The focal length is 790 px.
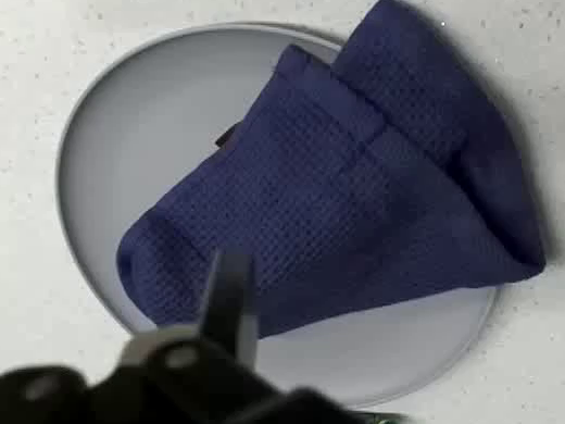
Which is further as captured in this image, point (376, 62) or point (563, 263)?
point (563, 263)

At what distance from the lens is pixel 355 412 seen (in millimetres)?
536

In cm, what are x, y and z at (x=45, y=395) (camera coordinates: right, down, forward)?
(-3.1, 2.4, 10.7)

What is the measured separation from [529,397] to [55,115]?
1.101 feet

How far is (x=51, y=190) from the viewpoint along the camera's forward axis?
0.508 meters

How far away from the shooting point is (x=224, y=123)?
0.440m

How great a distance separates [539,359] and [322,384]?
139 mm

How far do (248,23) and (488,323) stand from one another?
22.5cm

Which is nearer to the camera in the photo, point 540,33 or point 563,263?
point 540,33

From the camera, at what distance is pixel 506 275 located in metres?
0.403

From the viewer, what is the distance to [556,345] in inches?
18.28

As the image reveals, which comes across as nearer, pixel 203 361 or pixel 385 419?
pixel 203 361

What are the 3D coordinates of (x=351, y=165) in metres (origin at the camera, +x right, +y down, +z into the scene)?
(0.034, -0.023, 0.388)

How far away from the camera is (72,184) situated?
0.481 meters

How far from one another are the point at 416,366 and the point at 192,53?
23.0 cm

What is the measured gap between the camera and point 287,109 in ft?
1.307

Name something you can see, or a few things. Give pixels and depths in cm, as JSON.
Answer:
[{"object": "plate", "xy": [128, 96], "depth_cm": 43.8}]

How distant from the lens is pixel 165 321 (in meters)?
0.436
